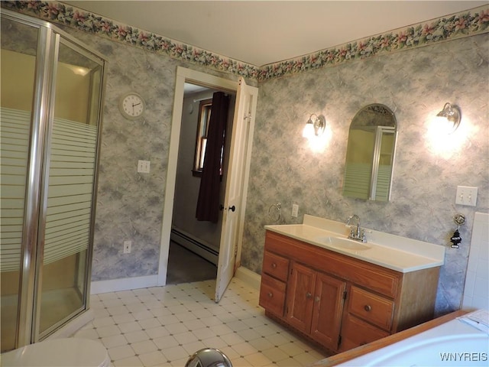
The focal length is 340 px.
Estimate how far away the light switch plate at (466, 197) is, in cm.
206.6
